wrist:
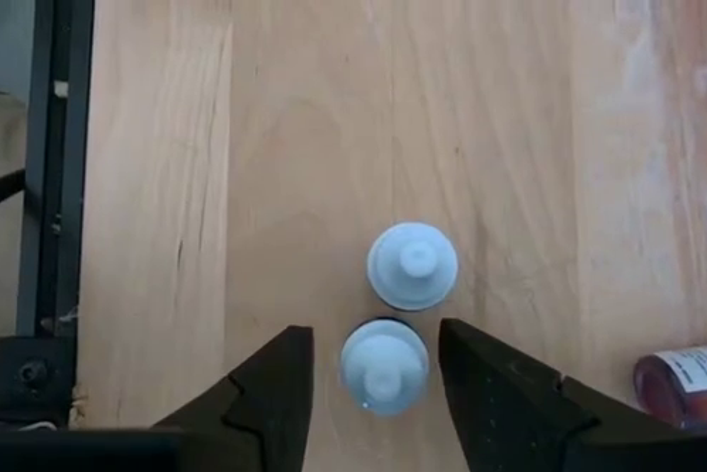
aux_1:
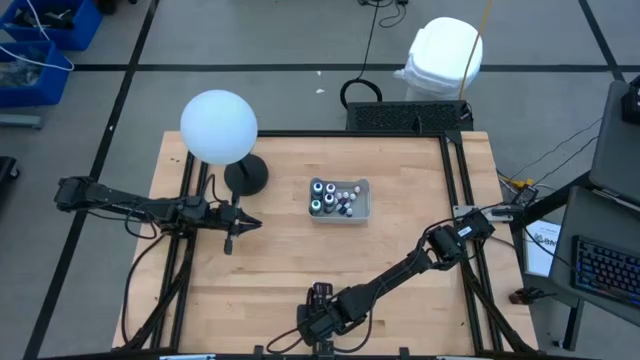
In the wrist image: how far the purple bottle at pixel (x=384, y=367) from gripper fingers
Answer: roughly 3.1cm
